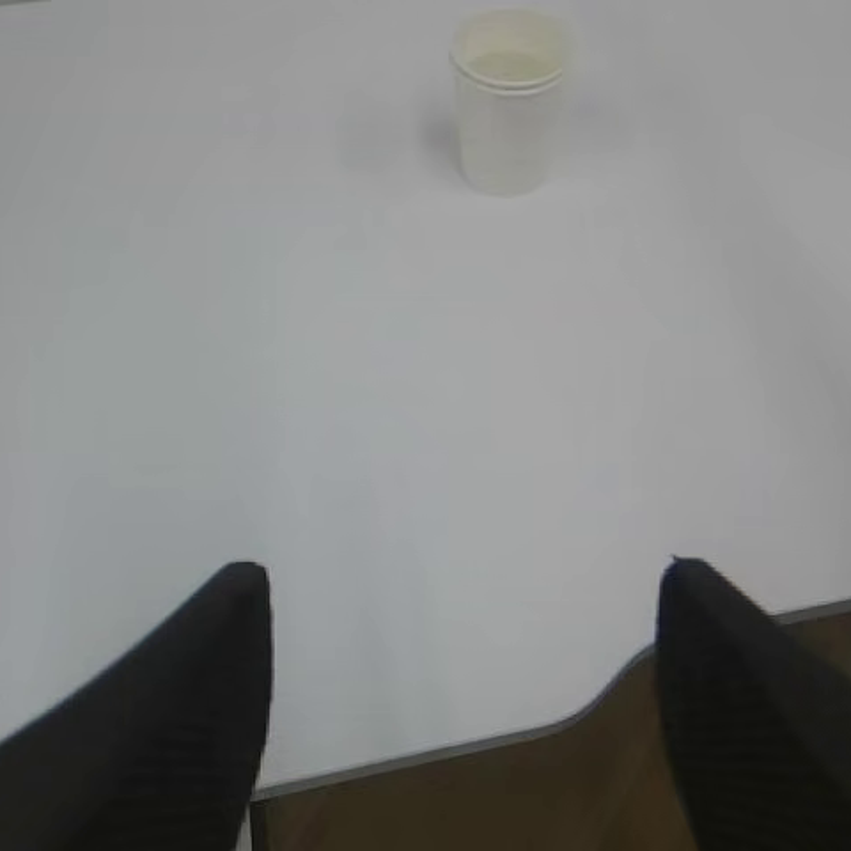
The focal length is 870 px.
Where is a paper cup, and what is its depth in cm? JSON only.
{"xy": [509, 100], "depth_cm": 47.4}
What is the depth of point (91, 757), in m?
0.074
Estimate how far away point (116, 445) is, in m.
0.422
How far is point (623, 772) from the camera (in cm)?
102.8
